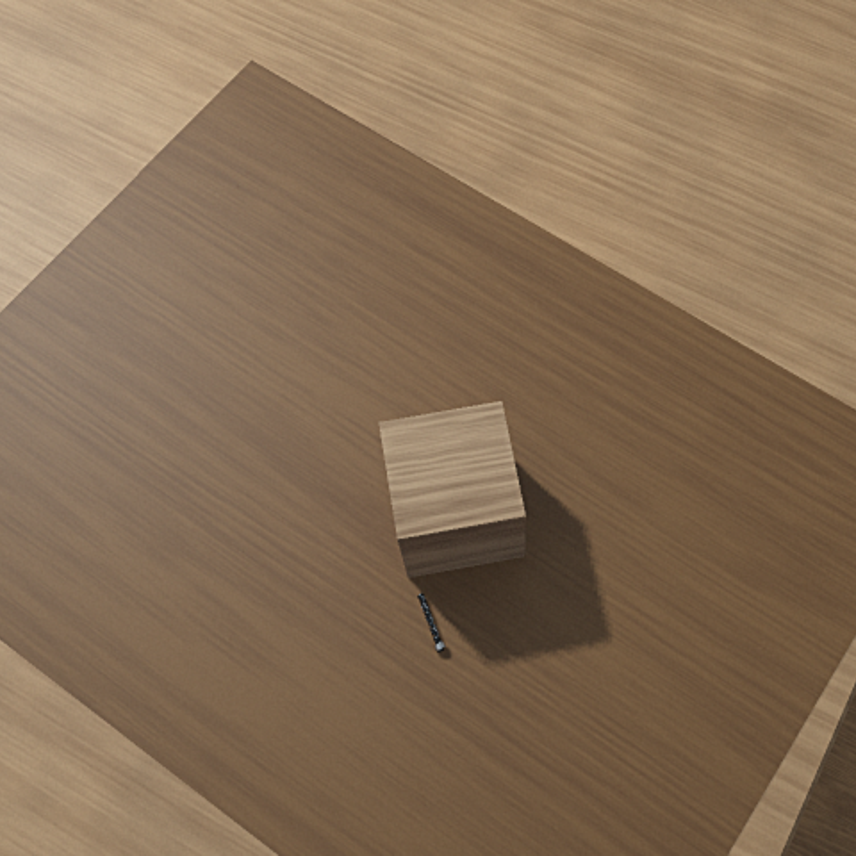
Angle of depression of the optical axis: 65 deg
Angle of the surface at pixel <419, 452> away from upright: 90 deg
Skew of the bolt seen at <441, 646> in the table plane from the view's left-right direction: 70 deg
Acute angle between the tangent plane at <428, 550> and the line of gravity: 0 deg
